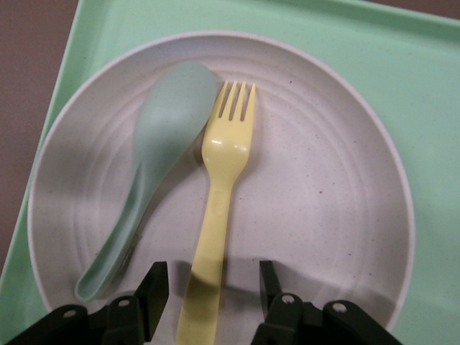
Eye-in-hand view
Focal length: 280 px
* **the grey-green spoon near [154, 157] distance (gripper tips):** 7.6 centimetres
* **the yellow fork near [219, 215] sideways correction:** 0.4 centimetres to the right
